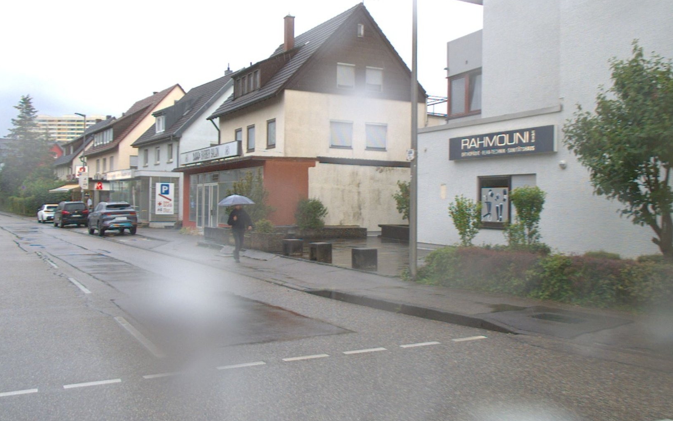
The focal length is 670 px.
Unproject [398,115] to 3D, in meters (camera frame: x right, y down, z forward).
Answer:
(3.05, -4.46, 32.98)

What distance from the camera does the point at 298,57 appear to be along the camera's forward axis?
32.7 metres

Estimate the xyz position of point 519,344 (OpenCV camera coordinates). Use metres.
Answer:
(2.04, 1.42, 7.46)

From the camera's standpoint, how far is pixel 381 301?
10.2 m

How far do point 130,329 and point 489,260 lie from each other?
5900mm

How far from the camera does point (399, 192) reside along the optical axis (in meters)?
27.7

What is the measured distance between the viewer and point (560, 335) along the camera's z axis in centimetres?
777

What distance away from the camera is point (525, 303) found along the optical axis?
396 inches

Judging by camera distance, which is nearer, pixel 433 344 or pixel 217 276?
pixel 433 344

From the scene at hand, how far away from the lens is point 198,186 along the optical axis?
35.3m

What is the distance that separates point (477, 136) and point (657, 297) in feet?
32.0

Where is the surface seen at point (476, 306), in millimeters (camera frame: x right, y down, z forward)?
(1984, 1293, 9467)

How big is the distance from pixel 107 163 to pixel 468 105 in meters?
48.4

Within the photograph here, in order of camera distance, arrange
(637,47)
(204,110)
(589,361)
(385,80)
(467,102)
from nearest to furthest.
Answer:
(589,361)
(637,47)
(467,102)
(385,80)
(204,110)

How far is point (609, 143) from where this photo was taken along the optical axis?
32.0ft

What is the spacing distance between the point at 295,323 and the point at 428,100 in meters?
26.4

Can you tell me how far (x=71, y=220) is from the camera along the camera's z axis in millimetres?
45909

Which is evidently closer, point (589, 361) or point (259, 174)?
point (589, 361)

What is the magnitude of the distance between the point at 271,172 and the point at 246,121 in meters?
8.91

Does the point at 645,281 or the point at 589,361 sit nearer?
the point at 589,361

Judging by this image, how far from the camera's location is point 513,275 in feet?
35.5

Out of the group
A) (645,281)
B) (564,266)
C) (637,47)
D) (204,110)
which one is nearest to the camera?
(645,281)

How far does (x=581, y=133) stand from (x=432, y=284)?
12.1ft
